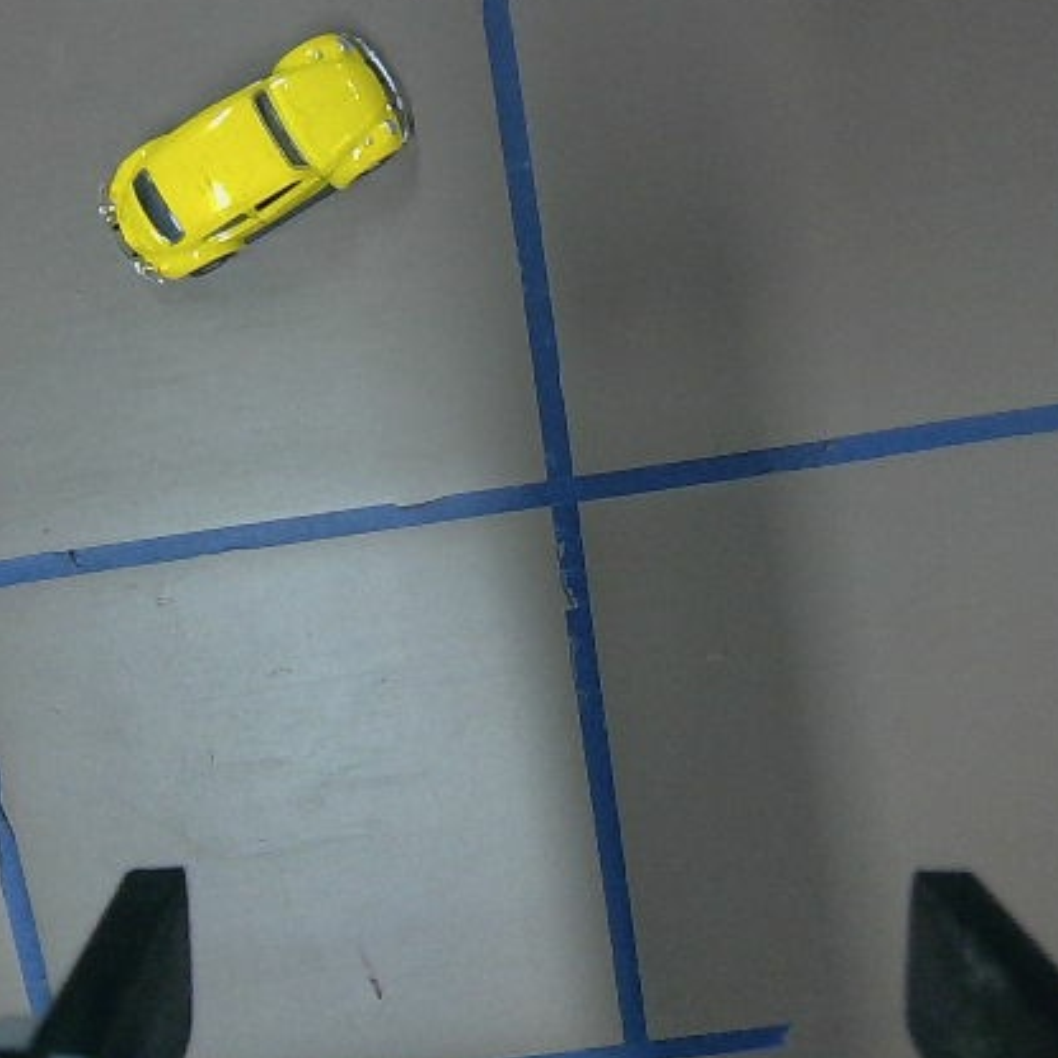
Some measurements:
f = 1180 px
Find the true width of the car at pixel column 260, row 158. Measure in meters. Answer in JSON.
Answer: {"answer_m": 0.044}
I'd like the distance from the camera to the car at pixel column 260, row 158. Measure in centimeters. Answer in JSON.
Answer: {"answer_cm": 39.6}
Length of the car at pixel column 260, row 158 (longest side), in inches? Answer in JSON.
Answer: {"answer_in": 4.4}
